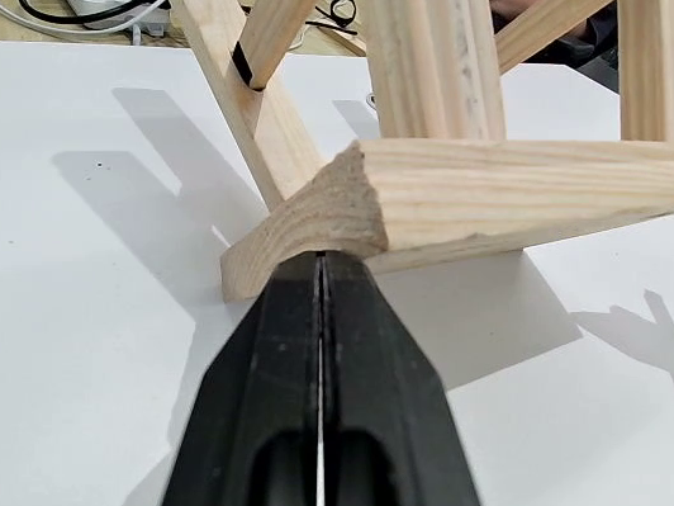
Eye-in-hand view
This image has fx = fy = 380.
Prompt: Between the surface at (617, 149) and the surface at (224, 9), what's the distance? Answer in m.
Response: about 0.189 m

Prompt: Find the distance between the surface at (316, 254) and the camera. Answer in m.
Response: about 0.090 m

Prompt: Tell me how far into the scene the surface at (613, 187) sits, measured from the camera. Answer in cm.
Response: about 11.2 cm

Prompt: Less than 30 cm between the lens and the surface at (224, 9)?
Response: yes

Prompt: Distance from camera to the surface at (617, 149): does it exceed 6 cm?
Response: yes

